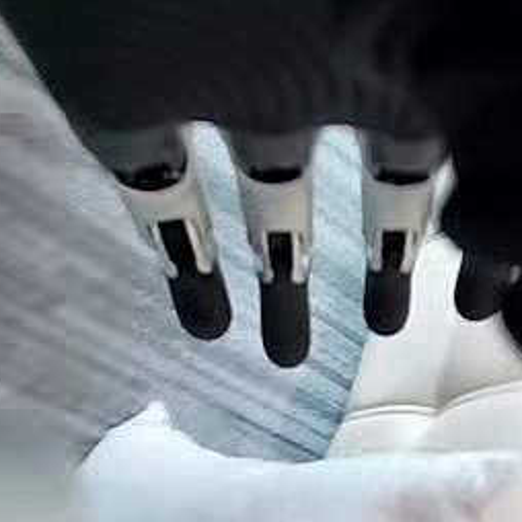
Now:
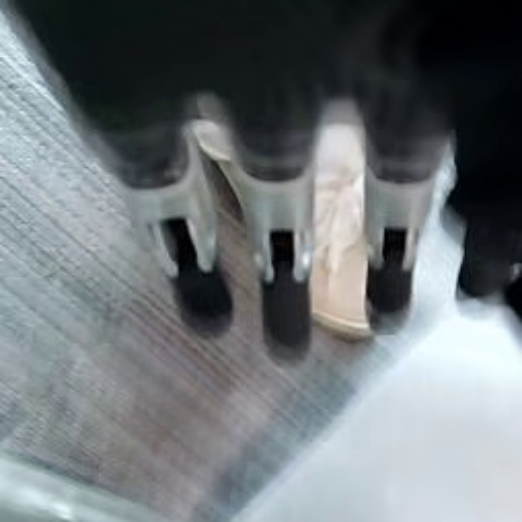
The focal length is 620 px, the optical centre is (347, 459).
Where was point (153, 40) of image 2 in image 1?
on the gripper
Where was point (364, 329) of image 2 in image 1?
hidden
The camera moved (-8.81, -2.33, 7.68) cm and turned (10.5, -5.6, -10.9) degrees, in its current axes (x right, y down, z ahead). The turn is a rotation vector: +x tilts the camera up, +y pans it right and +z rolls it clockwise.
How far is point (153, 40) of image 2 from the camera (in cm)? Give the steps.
In image 1: it moves with the camera, so can't triangulate
Estimated depth ≈ 6.9 cm
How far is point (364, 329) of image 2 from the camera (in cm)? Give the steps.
In image 1: hidden, so can't triangulate
Estimated depth ≈ 54.9 cm
